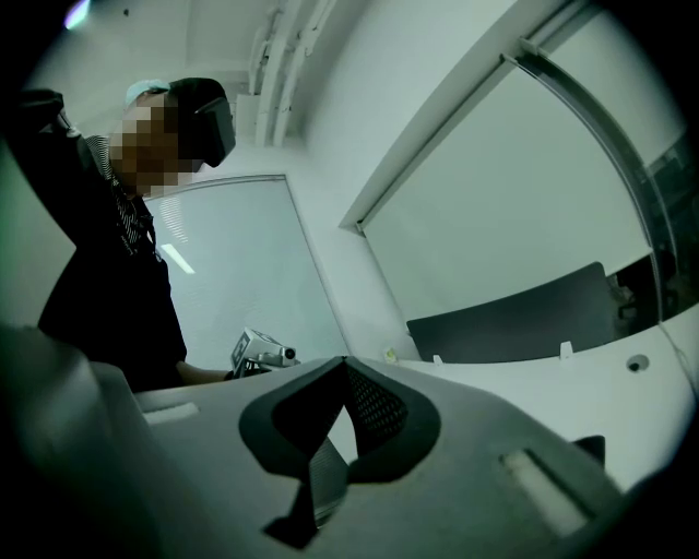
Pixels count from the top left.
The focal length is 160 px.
1. How far away from the viewer does the spot at pixel <259, 188> sit? No need to be exact. Don't use digits.
One hundred seven centimetres
2. From where the camera stands, is the spot at pixel <372, 201> or the spot at pixel <437, 211> closer?
The spot at pixel <437, 211>
3. i need the depth for the spot at pixel <253, 344>
No need to be exact. Don't use digits.
Twenty-four centimetres
4. Is the distance from the camera to the spot at pixel <333, 348> greater than the distance to the spot at pixel <401, 171>? Answer yes or no.
Yes
5. Tell me the distance between the camera and the spot at pixel <227, 238>. No need to be exact. Don't use digits.
Eighty-nine centimetres
6. How far are the spot at pixel <253, 344> and the spot at pixel <259, 188> from each other? No need to be exact. Don't use digits.
One hundred twenty-six centimetres
